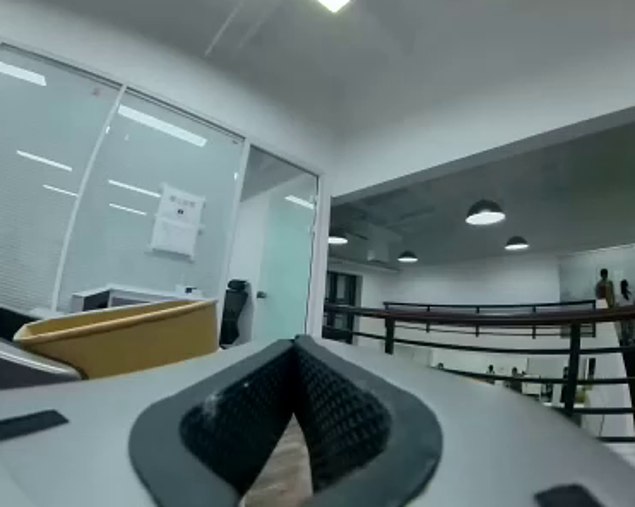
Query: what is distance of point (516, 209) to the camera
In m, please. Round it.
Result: About 4.46 m.
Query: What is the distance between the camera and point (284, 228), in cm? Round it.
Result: About 259 cm.
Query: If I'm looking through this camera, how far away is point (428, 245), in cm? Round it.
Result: About 588 cm.
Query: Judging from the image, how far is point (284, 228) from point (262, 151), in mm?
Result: About 800 mm.
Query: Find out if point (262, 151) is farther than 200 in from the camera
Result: No.
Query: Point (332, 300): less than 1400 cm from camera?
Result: Yes.
